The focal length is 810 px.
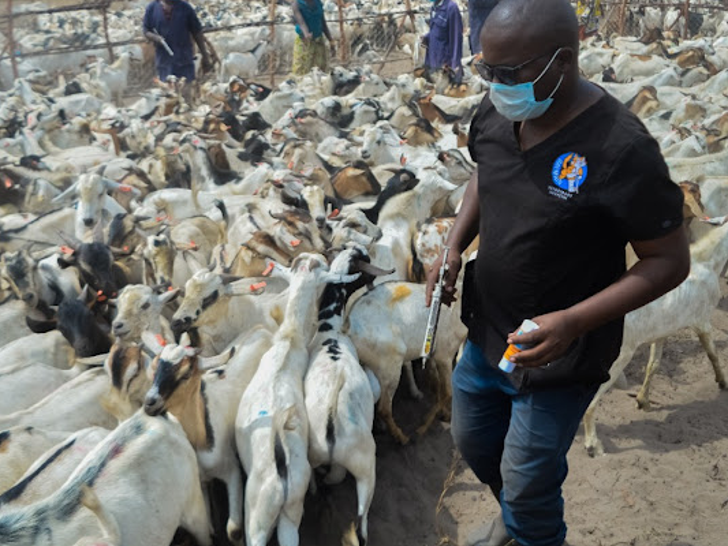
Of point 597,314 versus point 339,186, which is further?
point 339,186

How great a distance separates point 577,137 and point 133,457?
2437mm

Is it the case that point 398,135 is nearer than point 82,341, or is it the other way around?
point 82,341

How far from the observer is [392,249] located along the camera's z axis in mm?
6541

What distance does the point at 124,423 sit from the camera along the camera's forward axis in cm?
394

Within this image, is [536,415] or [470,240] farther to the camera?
[470,240]

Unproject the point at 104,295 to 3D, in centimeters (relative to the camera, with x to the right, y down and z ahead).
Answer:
(-177, 15, 554)

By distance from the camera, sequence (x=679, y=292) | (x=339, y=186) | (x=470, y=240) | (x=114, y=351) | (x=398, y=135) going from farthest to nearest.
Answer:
1. (x=398, y=135)
2. (x=339, y=186)
3. (x=679, y=292)
4. (x=114, y=351)
5. (x=470, y=240)

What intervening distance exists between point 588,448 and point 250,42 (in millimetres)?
16621

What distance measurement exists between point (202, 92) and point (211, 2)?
17.2 meters

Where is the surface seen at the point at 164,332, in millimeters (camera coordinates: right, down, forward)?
(-1286, 383, 5241)

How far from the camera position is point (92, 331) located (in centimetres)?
528

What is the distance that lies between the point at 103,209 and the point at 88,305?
2.11 metres

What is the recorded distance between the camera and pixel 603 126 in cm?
265

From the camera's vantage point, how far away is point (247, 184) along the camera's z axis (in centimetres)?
827

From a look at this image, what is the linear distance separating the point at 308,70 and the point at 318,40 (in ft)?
1.83

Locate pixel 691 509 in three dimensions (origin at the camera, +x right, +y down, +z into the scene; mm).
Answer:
(1896, 1371, 4669)

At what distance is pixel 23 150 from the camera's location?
988 cm

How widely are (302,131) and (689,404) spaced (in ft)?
21.2

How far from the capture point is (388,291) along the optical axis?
5.56 meters

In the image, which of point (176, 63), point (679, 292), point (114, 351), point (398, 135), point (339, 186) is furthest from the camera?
point (176, 63)

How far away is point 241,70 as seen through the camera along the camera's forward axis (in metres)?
17.8

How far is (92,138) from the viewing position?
10782mm
